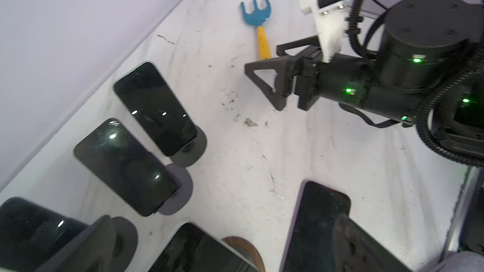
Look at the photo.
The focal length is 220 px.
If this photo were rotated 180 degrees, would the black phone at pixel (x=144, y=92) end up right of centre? yes
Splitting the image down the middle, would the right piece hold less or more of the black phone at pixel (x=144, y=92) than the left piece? less
